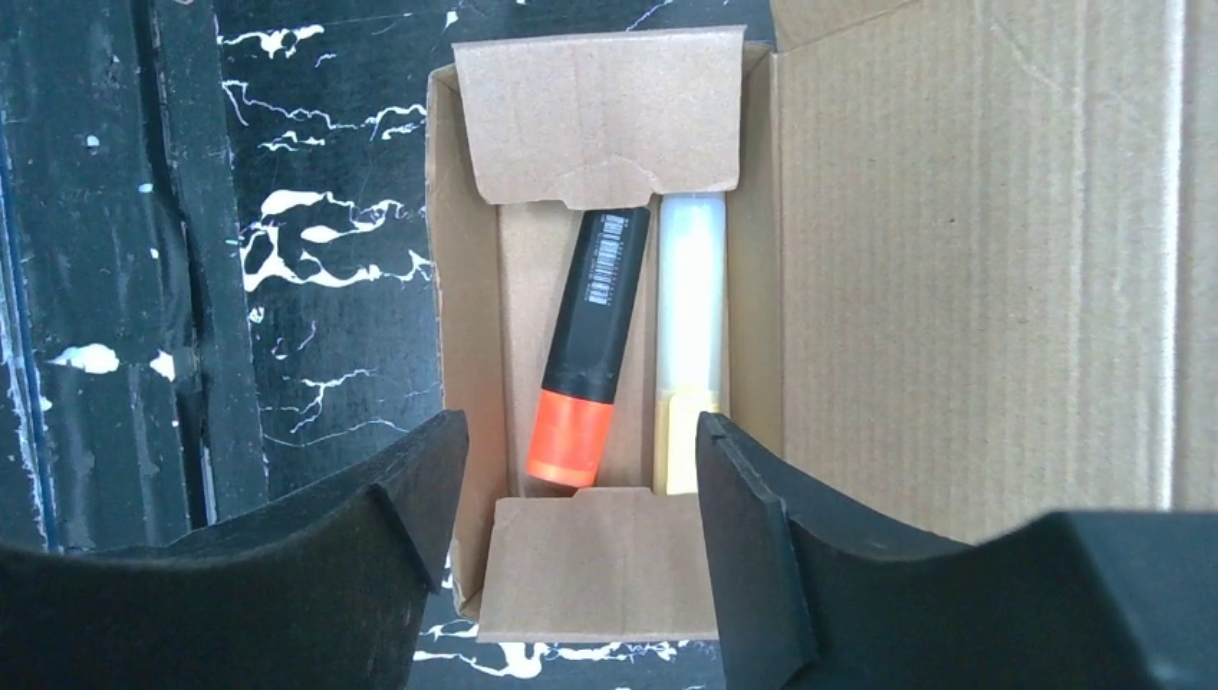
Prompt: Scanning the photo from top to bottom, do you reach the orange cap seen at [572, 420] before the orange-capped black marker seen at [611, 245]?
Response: no

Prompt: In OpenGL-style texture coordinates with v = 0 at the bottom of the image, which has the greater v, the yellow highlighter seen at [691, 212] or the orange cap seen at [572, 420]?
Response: the yellow highlighter

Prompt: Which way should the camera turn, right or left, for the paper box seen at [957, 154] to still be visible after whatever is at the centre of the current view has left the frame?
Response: right

